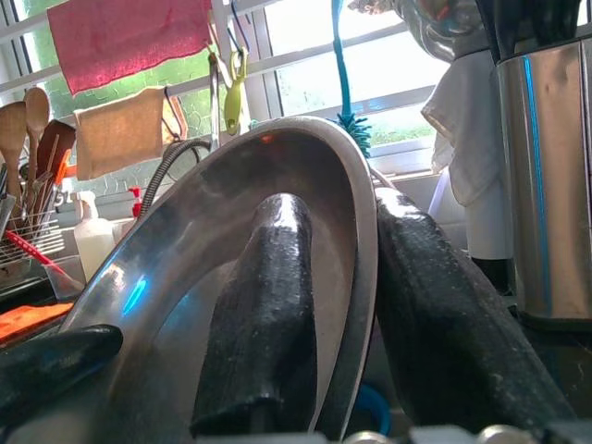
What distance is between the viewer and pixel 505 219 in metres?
0.343

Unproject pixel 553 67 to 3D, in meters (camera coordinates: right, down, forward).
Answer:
(0.198, -0.112, 0.278)

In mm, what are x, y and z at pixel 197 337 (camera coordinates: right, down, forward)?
(-49, 62, 188)

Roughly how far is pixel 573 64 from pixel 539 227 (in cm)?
12.5

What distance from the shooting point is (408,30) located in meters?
0.488

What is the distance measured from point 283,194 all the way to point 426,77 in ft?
1.760

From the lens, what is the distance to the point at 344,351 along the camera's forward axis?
67 mm

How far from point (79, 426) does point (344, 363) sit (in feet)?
0.559

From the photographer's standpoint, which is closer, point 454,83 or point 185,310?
point 185,310

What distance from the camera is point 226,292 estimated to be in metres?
0.064

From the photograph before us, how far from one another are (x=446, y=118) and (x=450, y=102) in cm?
2.1

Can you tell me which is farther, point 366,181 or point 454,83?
point 454,83

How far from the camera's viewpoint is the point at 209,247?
221 mm

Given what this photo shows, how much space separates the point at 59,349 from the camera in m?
0.162

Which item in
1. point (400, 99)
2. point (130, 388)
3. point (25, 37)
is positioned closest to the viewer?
point (130, 388)

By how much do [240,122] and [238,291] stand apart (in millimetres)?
508

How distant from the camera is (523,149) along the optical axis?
0.300 meters

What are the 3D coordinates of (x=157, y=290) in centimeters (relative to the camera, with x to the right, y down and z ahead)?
(-8.3, 4.6, 22.3)

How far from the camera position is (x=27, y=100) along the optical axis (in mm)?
717

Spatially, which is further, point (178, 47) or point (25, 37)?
point (25, 37)

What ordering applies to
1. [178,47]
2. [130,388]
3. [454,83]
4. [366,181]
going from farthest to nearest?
[178,47]
[454,83]
[130,388]
[366,181]

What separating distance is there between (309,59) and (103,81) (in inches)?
16.64

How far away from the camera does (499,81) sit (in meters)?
0.318
